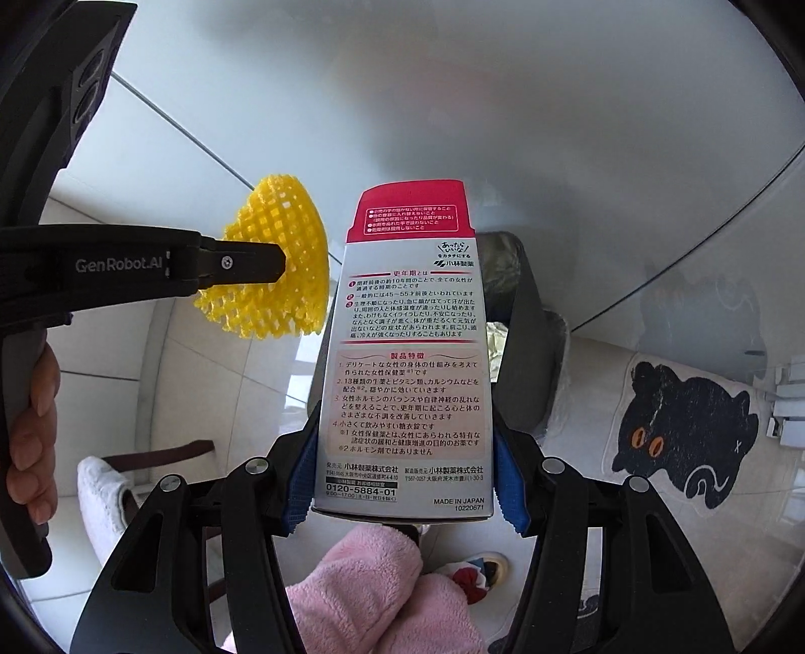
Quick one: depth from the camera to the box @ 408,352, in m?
0.104 m
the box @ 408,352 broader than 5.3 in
no
